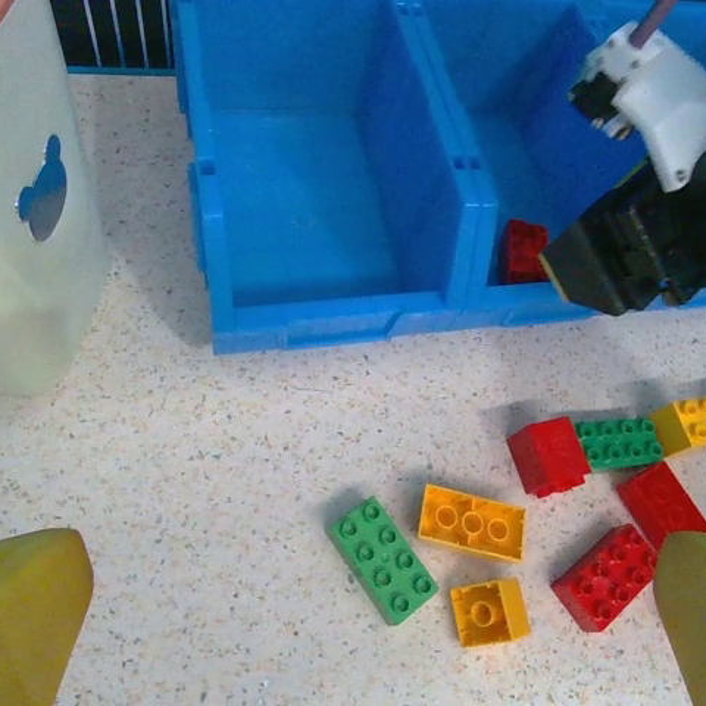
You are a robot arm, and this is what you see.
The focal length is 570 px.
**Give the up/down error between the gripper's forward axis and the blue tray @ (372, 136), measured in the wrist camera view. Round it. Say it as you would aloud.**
up: two centimetres

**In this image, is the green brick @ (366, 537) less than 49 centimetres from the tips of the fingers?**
yep

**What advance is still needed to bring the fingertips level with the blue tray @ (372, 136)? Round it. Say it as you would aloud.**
forty-one centimetres

